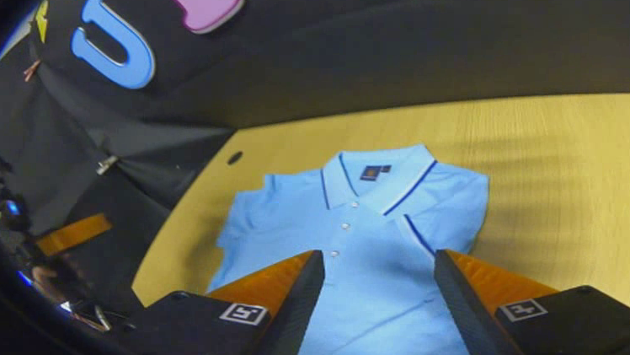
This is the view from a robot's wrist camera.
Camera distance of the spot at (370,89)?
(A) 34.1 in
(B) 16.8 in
B

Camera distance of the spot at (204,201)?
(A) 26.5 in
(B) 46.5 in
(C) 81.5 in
A

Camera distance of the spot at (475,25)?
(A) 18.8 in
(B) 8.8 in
B

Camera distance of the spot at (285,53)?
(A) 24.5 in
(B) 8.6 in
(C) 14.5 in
C

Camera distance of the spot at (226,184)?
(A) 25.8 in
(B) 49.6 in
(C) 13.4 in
A

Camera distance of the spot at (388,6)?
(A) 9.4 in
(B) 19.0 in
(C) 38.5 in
A

